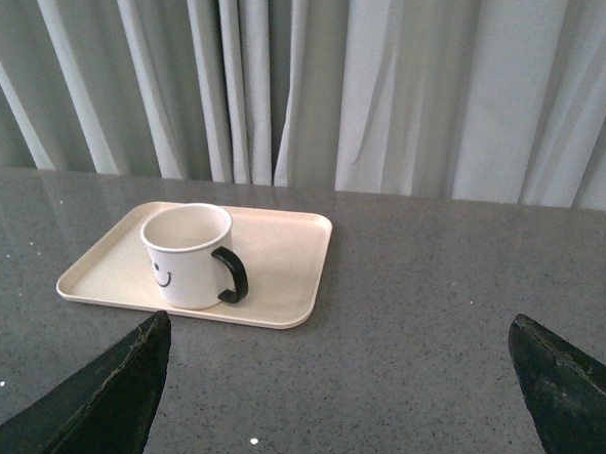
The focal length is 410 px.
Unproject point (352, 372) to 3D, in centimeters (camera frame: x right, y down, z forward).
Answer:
(4.5, 13.4, 37.3)

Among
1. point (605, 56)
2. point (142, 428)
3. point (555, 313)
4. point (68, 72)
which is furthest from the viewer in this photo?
point (68, 72)

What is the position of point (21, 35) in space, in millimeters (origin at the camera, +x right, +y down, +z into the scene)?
(-466, -317, 679)

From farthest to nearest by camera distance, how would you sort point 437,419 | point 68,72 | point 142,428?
point 68,72, point 437,419, point 142,428

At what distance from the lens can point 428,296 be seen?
0.460m

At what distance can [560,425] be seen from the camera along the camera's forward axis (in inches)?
3.17

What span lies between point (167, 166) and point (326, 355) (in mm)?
495

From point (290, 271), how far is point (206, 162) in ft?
1.087

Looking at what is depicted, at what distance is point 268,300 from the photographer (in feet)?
1.499

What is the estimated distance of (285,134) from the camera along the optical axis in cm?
64.7

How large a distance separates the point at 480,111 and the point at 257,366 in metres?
0.449

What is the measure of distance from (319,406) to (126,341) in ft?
0.971

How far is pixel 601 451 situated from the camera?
7.1 centimetres

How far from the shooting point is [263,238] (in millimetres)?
568

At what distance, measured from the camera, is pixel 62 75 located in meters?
0.702

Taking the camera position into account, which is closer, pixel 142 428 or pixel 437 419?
pixel 142 428

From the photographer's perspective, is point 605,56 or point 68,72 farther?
point 68,72

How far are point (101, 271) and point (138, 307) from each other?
10.3cm

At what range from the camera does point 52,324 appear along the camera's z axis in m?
0.435

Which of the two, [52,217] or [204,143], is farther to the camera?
[204,143]

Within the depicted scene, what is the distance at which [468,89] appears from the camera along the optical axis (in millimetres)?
565

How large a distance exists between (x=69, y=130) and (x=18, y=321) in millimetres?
456

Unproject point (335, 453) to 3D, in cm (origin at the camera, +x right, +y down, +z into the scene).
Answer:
(2.5, 17.5, 31.0)
